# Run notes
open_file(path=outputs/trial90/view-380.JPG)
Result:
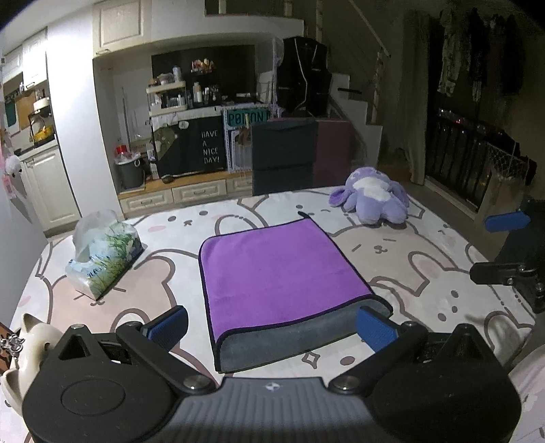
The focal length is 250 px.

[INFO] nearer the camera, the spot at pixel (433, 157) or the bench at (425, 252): The bench at (425, 252)
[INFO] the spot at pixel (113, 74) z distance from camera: 1595 millimetres
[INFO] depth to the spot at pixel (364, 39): 1652 millimetres
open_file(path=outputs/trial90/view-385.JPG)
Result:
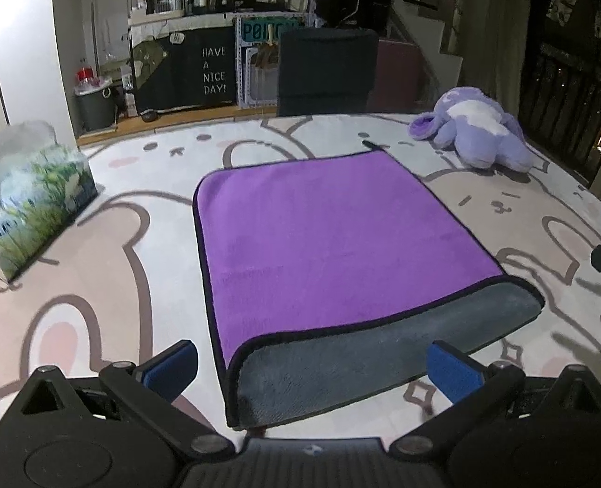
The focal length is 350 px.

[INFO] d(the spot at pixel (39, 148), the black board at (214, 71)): 1774 millimetres
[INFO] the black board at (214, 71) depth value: 1836 millimetres
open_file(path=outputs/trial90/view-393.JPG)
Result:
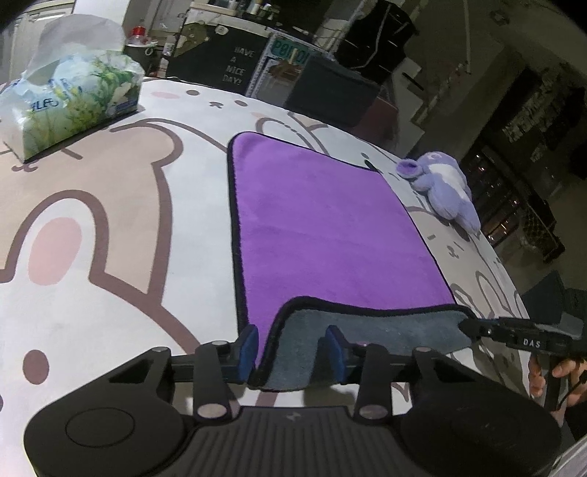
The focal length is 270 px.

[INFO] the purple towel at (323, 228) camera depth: 281 millimetres
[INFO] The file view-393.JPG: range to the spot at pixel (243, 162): 292 millimetres
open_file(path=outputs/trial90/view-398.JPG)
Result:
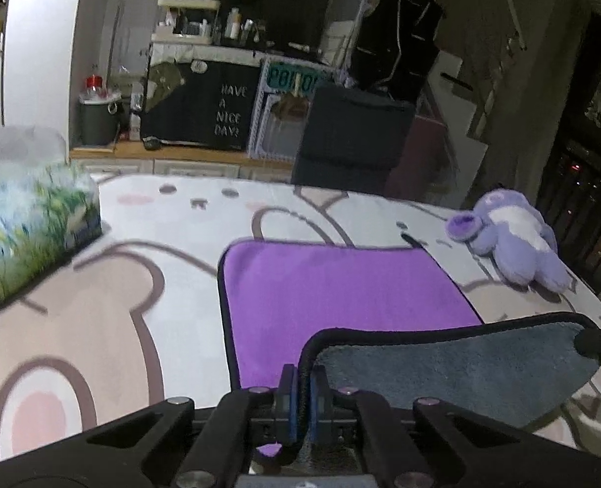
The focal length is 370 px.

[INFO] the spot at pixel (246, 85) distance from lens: 1874 millimetres
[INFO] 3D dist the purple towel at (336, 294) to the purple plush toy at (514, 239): 322 millimetres
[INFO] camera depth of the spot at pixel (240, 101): 1921 millimetres
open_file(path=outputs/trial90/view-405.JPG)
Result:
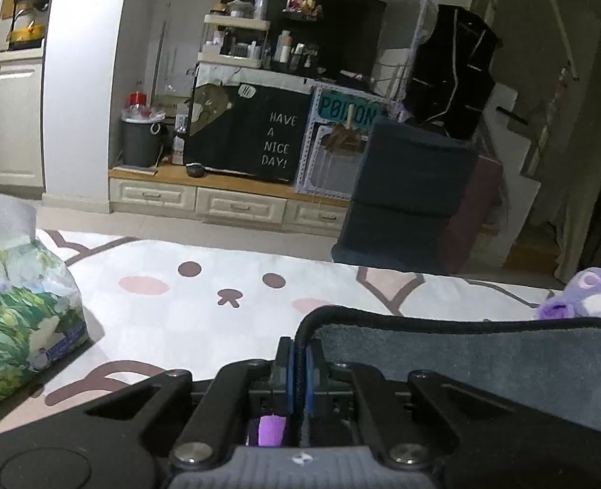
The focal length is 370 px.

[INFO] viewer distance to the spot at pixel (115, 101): 1615 millimetres
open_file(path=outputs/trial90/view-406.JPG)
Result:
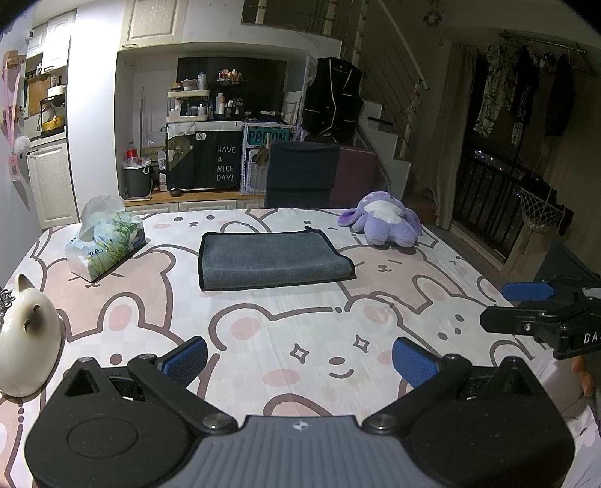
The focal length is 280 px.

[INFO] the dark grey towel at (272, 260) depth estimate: 565 millimetres
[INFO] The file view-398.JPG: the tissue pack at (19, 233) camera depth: 251 millimetres
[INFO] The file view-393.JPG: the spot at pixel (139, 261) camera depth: 173 millimetres
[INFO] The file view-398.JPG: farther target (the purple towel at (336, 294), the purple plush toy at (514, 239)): The purple plush toy
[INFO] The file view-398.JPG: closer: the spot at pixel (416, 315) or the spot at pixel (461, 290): The spot at pixel (416, 315)
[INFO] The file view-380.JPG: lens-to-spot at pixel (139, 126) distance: 2033 millimetres
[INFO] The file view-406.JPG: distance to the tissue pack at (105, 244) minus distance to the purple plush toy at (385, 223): -230 millimetres
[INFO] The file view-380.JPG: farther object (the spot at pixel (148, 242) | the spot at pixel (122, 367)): The spot at pixel (148, 242)
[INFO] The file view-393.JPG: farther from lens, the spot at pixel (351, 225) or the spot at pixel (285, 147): The spot at pixel (285, 147)
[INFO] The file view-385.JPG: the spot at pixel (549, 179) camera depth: 519 millimetres
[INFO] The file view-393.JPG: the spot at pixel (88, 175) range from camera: 191 millimetres
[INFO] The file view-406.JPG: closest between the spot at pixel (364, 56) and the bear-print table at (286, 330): The bear-print table at (286, 330)
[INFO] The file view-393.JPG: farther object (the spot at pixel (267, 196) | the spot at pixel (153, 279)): The spot at pixel (267, 196)
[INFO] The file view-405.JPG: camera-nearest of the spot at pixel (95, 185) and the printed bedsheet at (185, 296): The printed bedsheet at (185, 296)
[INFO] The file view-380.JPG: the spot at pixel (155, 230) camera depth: 607 millimetres
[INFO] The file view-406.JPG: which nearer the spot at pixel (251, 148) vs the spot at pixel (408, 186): The spot at pixel (251, 148)
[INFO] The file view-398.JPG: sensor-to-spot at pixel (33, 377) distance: 209 millimetres
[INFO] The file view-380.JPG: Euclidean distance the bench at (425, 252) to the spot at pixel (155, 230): 679 millimetres
